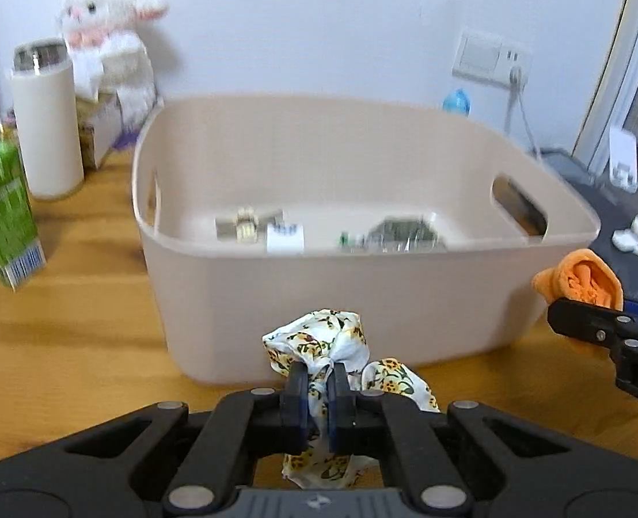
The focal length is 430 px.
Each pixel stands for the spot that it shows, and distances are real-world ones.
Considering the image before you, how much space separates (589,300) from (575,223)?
0.12 metres

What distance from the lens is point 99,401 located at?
22.9 cm

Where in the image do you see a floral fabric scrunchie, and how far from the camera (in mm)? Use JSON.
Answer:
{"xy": [318, 346], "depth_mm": 155}

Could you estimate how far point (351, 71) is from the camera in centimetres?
67.0

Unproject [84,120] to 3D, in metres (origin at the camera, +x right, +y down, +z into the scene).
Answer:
(-0.256, -0.154, 0.404)

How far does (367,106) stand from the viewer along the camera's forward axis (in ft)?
1.18

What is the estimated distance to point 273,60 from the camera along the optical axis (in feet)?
2.07

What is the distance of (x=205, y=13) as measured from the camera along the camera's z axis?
21.92 inches

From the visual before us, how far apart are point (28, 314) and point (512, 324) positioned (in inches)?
13.88

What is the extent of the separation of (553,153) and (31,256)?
0.93 metres

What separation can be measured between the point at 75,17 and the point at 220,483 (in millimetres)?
575

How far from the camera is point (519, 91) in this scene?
741 millimetres

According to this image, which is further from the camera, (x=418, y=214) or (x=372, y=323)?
(x=418, y=214)

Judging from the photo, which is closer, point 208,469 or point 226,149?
point 208,469

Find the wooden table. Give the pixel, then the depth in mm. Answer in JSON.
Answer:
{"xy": [30, 354], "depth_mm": 241}

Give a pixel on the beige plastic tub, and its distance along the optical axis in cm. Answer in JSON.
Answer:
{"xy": [364, 297], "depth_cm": 20.5}

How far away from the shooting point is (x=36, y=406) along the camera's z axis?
0.21 meters

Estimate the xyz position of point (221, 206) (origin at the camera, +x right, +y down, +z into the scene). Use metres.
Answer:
(-0.086, -0.046, 0.374)

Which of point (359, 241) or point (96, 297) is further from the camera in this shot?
point (359, 241)

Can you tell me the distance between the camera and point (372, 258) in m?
0.19
